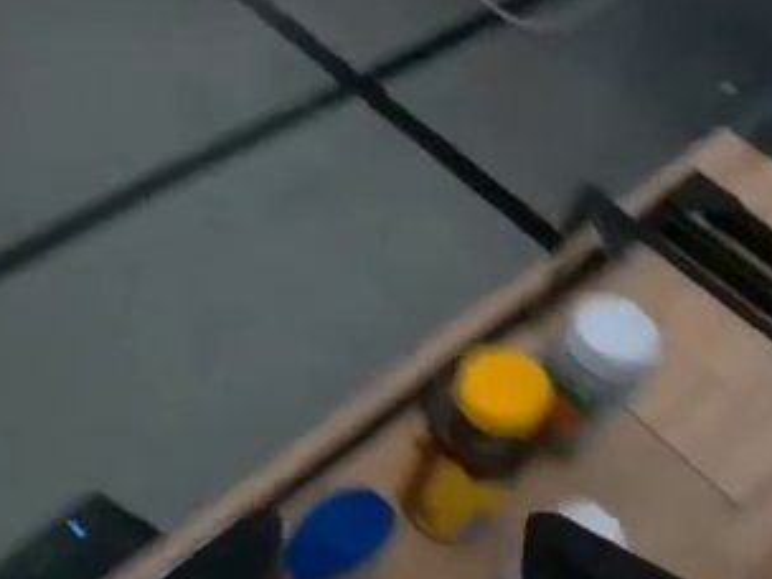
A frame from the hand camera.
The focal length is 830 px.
### Which side of the blue cap at pixel 344,532, right or left from the camera's view, is nearer to the yellow cap at pixel 501,384 for a hand to reach in?
right

### Nudge the blue cap at pixel 344,532 a little rightward in the picture: are the yellow cap at pixel 501,384 and the blue cap at pixel 344,532 then further apart or closer together?
closer together

